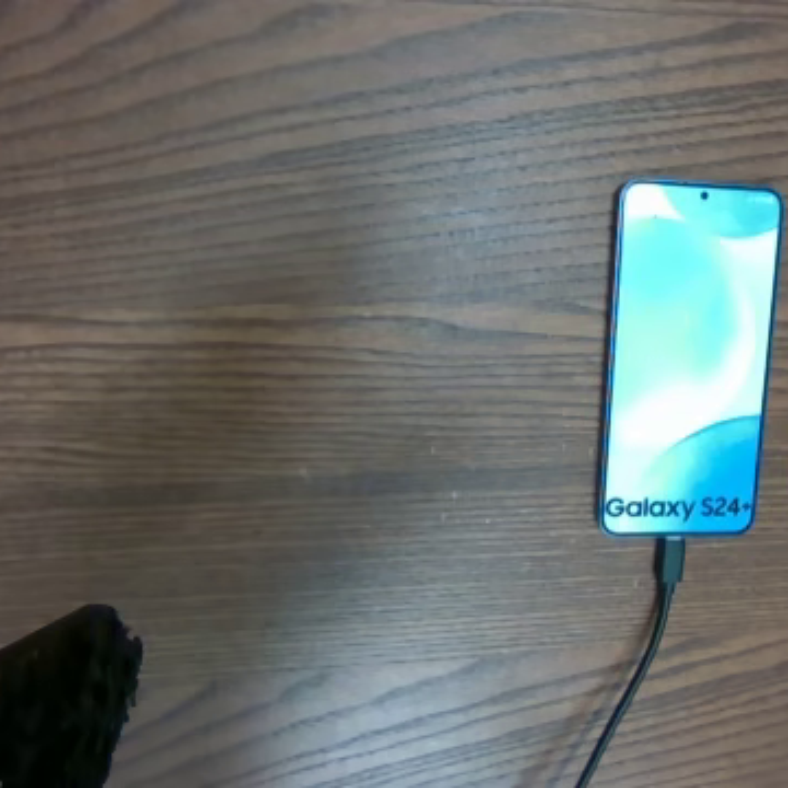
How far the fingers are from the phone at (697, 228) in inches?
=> The fingertips are 10.1in from the phone at (697, 228).
